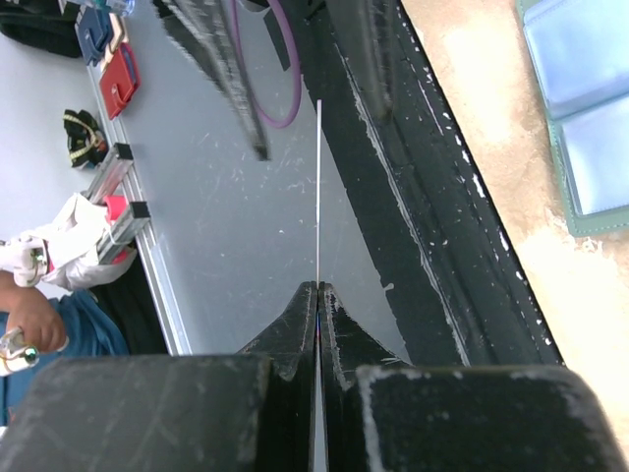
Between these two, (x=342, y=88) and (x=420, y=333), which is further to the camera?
(x=342, y=88)

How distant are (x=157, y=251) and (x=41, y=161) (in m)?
2.00

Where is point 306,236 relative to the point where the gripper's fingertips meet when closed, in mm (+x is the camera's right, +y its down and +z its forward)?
(-15, -23, 245)

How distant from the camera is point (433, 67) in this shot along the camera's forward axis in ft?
0.94

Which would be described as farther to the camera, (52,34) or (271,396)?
(52,34)

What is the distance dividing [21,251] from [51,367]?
93.2 cm

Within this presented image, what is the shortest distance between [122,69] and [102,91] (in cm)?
8.9

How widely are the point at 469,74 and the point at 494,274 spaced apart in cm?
14.3

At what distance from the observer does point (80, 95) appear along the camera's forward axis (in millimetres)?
2352

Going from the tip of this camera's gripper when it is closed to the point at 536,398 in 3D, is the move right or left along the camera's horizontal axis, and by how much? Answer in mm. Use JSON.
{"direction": "right", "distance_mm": 19}

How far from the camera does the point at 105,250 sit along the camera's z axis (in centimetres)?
73.9

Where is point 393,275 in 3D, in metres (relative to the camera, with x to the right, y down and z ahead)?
(0.061, 0.029, 0.330)

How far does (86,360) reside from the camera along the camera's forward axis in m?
0.03

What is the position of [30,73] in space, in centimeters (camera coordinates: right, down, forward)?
(-168.4, -97.4, 220.7)

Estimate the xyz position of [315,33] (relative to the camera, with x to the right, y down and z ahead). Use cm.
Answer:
(-0.6, -19.0, 35.1)

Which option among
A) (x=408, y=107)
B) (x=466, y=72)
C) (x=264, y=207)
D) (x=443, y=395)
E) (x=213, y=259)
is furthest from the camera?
(x=213, y=259)

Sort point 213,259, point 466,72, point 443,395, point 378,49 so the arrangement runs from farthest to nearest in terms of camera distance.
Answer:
point 213,259 → point 466,72 → point 378,49 → point 443,395

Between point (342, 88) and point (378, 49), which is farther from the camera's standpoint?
point (342, 88)

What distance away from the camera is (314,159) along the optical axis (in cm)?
37.4

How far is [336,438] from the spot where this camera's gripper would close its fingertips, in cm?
9.2

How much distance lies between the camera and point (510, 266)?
0.881ft

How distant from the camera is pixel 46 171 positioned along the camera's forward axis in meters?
2.11

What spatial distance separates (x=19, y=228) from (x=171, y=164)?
6.294 ft

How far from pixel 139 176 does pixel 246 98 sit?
0.59 m

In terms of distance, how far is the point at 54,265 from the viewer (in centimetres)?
76.9

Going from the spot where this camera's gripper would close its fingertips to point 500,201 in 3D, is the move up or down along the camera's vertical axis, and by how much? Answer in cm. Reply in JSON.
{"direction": "up", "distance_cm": 4.6}

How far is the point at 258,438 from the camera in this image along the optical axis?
3.6cm
